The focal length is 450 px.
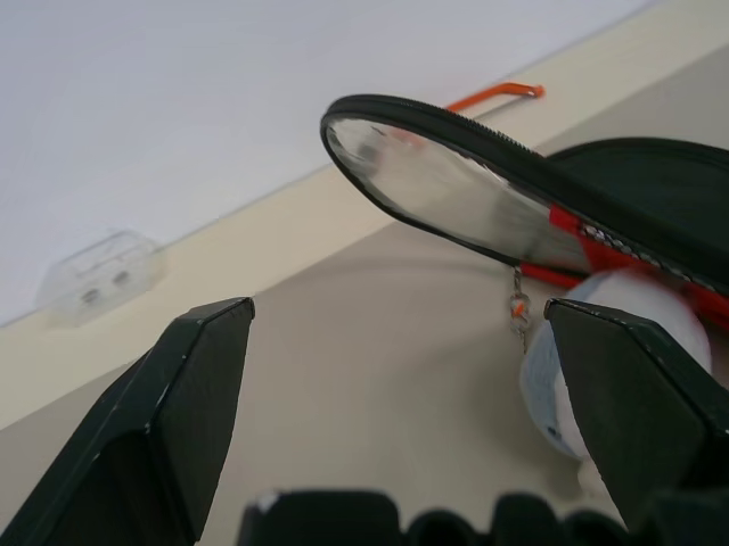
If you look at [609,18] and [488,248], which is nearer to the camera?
[488,248]

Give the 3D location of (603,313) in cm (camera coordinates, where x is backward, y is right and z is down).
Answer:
(-8.6, 4.6, 0.8)

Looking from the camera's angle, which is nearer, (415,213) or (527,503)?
(527,503)

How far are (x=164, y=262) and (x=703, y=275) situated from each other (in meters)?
0.483

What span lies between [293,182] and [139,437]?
505 millimetres

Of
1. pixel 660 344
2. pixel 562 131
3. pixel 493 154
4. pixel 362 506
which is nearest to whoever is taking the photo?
pixel 362 506

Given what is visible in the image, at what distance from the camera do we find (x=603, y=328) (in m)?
0.082

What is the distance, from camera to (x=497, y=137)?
162 millimetres

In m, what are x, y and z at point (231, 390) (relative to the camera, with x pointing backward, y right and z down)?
(-0.087, -0.026, 0.023)

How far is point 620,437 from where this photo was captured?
76mm

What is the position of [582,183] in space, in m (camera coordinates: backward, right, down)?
(-0.156, 0.075, -0.031)

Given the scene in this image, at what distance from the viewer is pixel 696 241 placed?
0.141 metres

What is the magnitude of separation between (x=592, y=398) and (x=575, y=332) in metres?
0.014

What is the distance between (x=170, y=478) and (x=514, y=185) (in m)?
0.149

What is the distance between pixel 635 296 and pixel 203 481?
0.174 m

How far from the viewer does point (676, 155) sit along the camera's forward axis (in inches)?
13.16

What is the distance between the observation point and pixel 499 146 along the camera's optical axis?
0.161 metres

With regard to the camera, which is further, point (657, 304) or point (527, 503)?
point (657, 304)

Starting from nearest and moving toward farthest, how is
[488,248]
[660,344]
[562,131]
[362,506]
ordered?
[362,506] → [660,344] → [488,248] → [562,131]

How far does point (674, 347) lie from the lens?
0.071 metres

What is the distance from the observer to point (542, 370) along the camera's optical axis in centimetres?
18.6

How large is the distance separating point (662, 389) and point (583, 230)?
0.110 meters

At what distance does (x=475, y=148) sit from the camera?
0.165 metres
